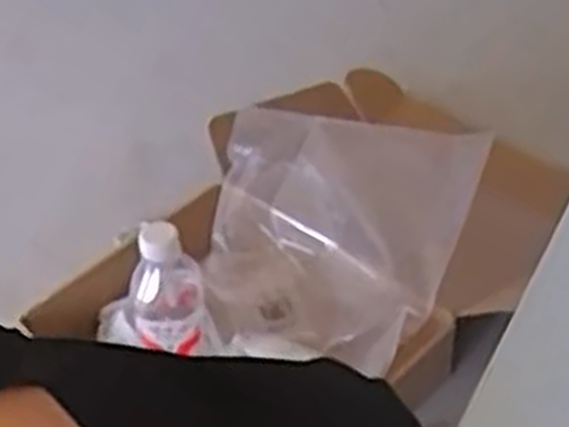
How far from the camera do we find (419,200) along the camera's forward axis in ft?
3.414

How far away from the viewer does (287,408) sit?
0.400m

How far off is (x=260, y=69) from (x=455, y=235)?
0.854 meters

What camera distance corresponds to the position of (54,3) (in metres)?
1.929

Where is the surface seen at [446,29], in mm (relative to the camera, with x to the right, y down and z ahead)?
(266, -301, 1739)

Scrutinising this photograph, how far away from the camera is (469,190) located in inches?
40.00

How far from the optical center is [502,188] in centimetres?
118.9

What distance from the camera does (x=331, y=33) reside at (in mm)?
1791

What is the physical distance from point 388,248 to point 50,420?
75.9 cm

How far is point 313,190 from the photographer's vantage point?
3.621 ft

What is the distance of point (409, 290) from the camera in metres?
1.009

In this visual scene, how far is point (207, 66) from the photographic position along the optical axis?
1.853 m

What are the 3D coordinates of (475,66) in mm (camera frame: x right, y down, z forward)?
(323, -247, 1796)

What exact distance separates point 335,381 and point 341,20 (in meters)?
1.414

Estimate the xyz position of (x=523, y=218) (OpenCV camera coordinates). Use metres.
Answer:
(0.249, 0.005, 1.107)

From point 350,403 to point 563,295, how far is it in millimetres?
135

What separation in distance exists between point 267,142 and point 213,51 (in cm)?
76.1
